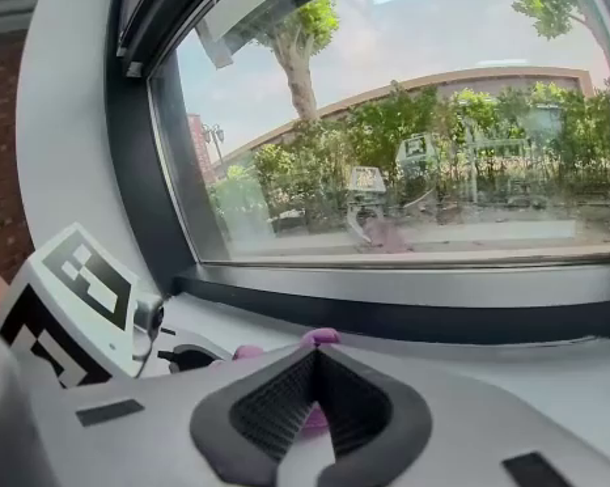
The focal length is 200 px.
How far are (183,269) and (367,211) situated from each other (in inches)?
19.94

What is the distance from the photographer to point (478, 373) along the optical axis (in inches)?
4.70

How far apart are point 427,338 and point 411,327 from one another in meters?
0.021

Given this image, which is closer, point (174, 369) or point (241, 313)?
point (174, 369)

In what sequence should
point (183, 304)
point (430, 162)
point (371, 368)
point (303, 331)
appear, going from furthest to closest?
point (183, 304), point (303, 331), point (430, 162), point (371, 368)

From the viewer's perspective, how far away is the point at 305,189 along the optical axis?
0.997 feet

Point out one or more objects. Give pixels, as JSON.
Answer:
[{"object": "cloth", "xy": [322, 337]}]

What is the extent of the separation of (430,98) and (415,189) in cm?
11.2

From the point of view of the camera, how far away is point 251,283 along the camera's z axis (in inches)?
12.51

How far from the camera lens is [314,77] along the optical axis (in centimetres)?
23.9

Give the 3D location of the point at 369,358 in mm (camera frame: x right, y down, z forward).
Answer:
(31, 56, 85)

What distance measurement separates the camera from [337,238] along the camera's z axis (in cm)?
29.6

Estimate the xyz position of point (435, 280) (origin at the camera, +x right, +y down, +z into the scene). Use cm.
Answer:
(14.4, 4.2, 19.2)

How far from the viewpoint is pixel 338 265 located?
0.969ft

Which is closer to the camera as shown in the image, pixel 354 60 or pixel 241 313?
pixel 354 60

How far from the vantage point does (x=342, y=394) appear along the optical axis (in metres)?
0.078

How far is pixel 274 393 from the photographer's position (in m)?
0.071

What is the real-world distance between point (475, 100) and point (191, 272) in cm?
61.8
